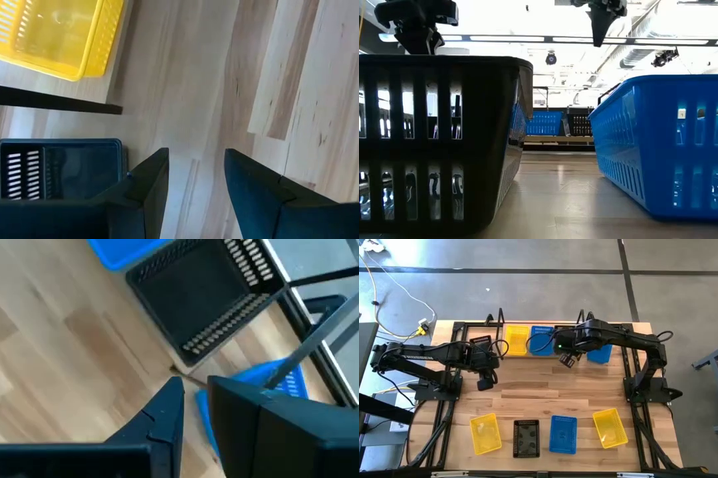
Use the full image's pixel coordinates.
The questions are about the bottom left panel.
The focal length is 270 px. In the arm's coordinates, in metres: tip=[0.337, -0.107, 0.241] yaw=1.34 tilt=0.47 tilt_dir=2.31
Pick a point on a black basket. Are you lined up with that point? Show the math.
Black basket: pixel (207, 289)
Where the gripper would land: (126, 360)
Offset right in the picture ≈ 0.109 m
Offset up in the picture ≈ 0.095 m
Picture right, in the arm's axes = (cos(yaw), sin(yaw)) = (cos(1.34), sin(1.34)) = (0.229, 0.973)
Picture up, in the arm's axes = (-sin(yaw), cos(yaw)) = (-0.973, 0.229)
Move = offset right × picture right + offset up × picture up = 0.109 × (0.229, 0.973) + 0.095 × (-0.973, 0.229) = (-0.067, 0.128) m
Goal = tip + move = (0.337, -0.107) + (-0.067, 0.128) = (0.270, 0.021) m
Length of the move = √((-0.067)² + 0.128²) = 0.144 m
Lined up (within 0.02 m)? 0.144 ≥ 0.02, so no
